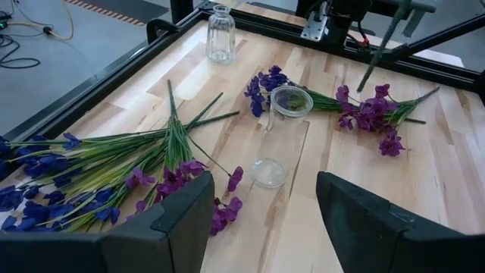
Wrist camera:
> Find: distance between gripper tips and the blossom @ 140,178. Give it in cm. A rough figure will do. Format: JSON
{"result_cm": 24}
